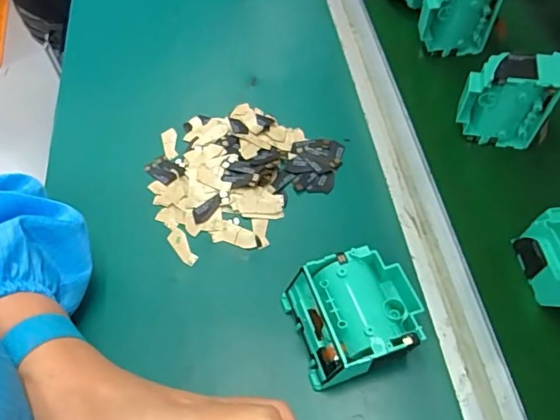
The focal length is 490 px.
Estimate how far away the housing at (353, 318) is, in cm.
33.2
